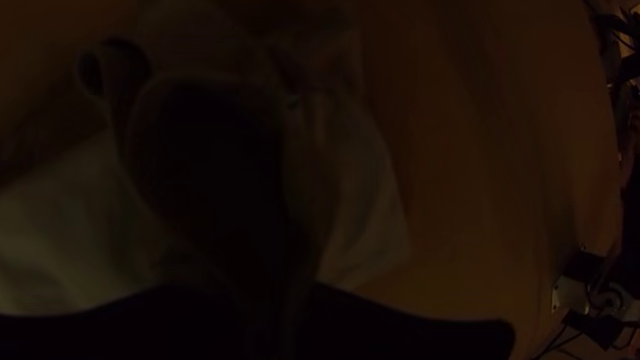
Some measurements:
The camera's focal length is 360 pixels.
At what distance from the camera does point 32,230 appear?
approximately 5.2 inches

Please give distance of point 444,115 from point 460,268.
approximately 5.6 inches

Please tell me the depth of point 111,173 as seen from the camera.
approximately 5.6 inches

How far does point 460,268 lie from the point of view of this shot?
approximately 12.3 inches

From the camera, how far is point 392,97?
approximately 10.5 inches

